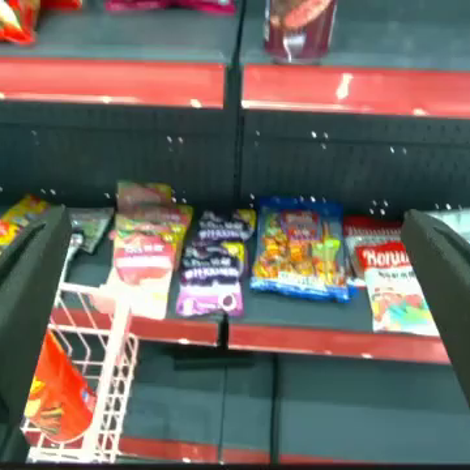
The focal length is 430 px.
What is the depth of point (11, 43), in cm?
43.9
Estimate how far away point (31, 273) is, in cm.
10.1
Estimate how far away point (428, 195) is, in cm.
82.3
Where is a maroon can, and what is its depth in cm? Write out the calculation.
Pixel: (293, 45)
Edges: (265, 31), (330, 31)
Size in pixels = 330 - 265 = 65 px
Real size ~ 6.1 cm
Distance from the camera = focal length * real size / size in pixels = 430 * 6.1 / 65 = 40.4 cm
